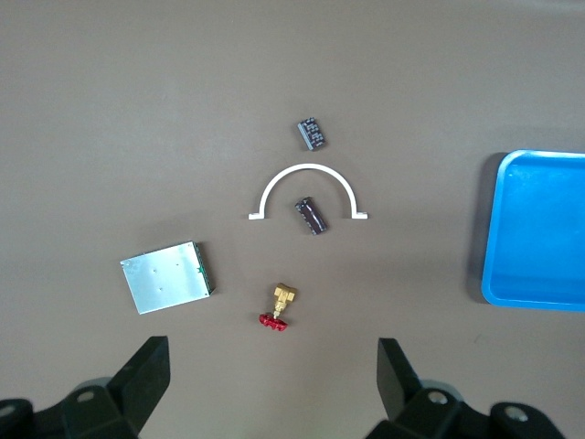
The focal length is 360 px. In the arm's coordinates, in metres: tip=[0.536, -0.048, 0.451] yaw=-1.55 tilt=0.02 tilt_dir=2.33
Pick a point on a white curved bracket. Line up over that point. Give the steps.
White curved bracket: pixel (356, 215)
Where the gripper would land: (294, 231)
Error right in the picture ≈ 0.106 m
Error up in the picture ≈ 0.030 m
Picture right, in the arm's axes = (cos(yaw), sin(yaw)) = (cos(-1.55), sin(-1.55)) = (0.021, -1.000)
Picture up, in the arm's axes = (-sin(yaw), cos(yaw)) = (1.000, 0.021)
Move = error right × picture right + error up × picture up = 0.106 × (0.021, -1.000) + 0.030 × (1.000, 0.021) = (0.032, -0.105) m
New position = tip + move = (0.536, -0.048) + (0.032, -0.105) = (0.568, -0.153) m
Length of the move = √(0.032² + (-0.105)²) = 0.110 m
Already lined up (within 0.02 m)? 0.110 ≥ 0.02, so no
